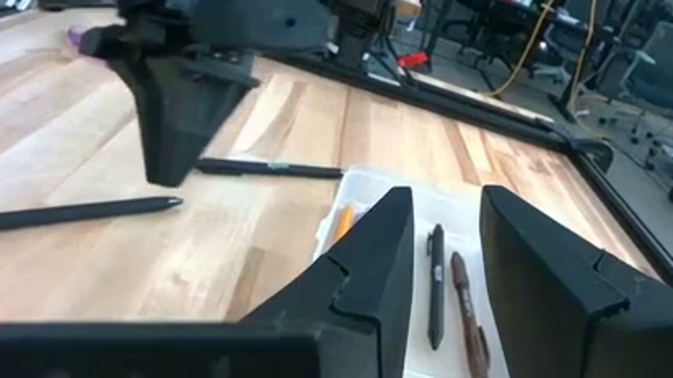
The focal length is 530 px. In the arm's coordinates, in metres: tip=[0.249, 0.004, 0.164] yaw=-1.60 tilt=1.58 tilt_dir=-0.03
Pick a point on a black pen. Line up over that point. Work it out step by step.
Black pen: pixel (17, 219)
Spot straight below the gripper: below the picture
Error right in the picture ≈ -0.198 m
Error up in the picture ≈ 0.177 m
Picture right, in the arm's axes = (cos(yaw), sin(yaw)) = (cos(-1.60), sin(-1.60)) = (-0.029, -1.000)
Picture up, in the arm's axes = (-sin(yaw), cos(yaw)) = (1.000, -0.029)
Move = error right × picture right + error up × picture up = -0.198 × (-0.029, -1.000) + 0.177 × (1.000, -0.029) = (0.183, 0.193) m
New position = tip + move = (0.249, 0.004) + (0.183, 0.193) = (0.432, 0.197) m
Length of the move = √(0.183² + 0.193²) = 0.266 m
Already lined up (within 0.02 m)? 0.266 ≥ 0.02, so no
